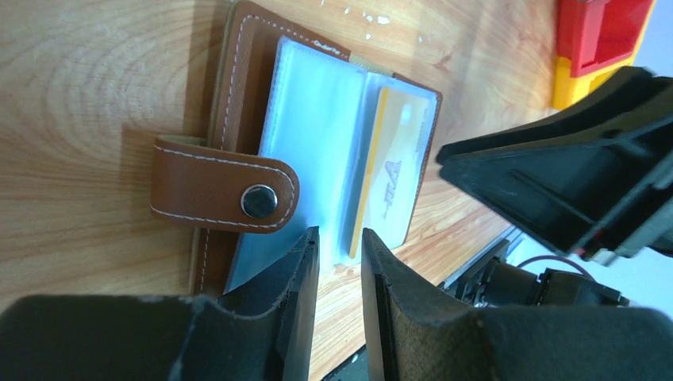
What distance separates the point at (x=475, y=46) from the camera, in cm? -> That's 24.8 centimeters.
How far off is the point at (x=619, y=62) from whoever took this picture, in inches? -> I'd estimate 16.9 inches.
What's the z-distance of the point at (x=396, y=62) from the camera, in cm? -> That's 17.8 centimeters.
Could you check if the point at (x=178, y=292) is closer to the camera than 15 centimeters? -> yes
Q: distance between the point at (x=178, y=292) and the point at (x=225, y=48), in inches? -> Looks like 3.2 inches.
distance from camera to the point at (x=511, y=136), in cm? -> 20.4 centimeters.
